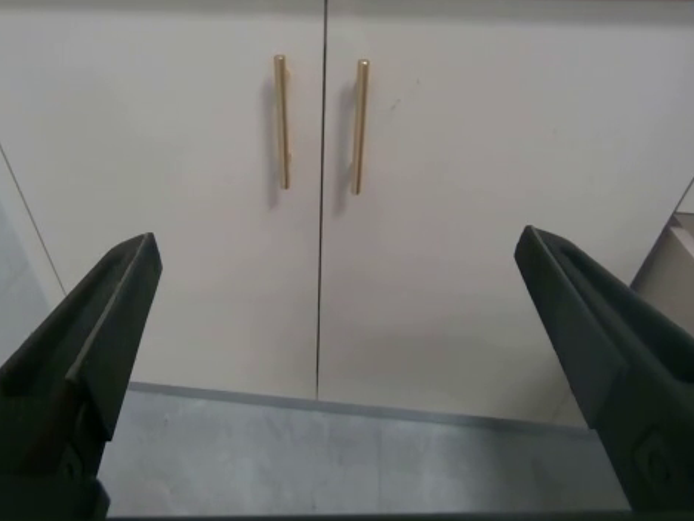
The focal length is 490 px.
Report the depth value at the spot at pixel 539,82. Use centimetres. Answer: around 47.5 cm
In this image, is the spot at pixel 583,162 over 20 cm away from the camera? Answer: yep
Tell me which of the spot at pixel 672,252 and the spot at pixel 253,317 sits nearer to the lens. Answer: the spot at pixel 672,252
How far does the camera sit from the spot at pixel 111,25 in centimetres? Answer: around 43.8 cm
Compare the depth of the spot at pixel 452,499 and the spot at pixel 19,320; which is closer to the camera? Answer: the spot at pixel 19,320
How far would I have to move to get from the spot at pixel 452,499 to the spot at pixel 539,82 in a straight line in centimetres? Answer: around 66.7 cm
